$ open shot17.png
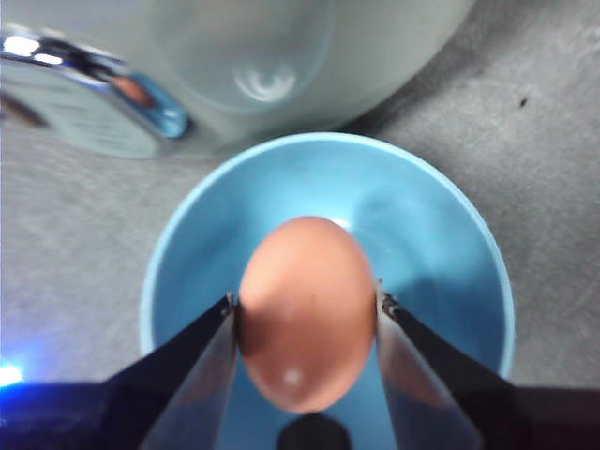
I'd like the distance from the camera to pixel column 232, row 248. approx. 183 millimetres
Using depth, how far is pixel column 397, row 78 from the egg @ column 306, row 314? approx. 102 millimetres
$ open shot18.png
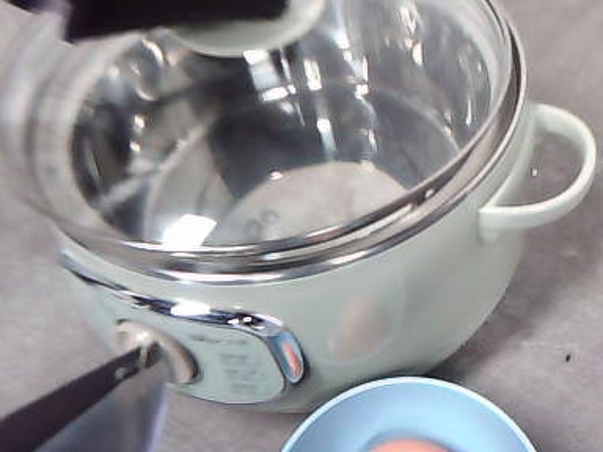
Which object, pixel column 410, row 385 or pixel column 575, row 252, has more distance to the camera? pixel column 575, row 252
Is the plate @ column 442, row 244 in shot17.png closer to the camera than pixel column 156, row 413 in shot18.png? no
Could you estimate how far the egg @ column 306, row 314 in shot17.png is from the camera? approx. 111 millimetres
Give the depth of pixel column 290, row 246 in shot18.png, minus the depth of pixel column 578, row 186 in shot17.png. 83 millimetres
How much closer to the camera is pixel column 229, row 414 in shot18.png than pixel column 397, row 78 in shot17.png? 62 millimetres
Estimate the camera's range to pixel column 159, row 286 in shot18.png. approx. 293 millimetres
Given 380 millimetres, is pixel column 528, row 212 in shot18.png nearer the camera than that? yes
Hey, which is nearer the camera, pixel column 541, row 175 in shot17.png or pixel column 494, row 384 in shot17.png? pixel column 494, row 384 in shot17.png
